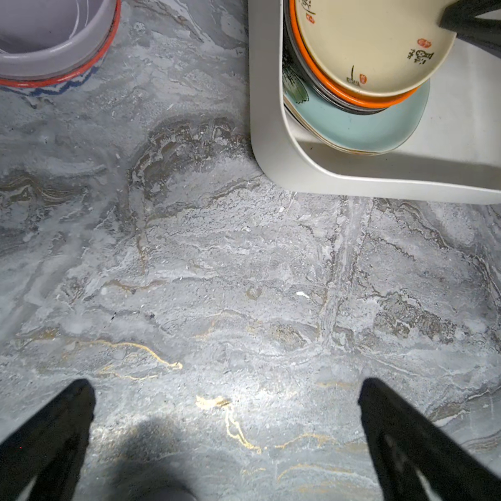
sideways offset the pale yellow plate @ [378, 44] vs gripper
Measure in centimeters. right: 14.1 cm
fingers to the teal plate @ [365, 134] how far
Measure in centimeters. 26.7 cm
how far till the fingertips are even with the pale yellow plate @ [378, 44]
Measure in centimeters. 24.2 cm
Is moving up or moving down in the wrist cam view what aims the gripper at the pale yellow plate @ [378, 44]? up
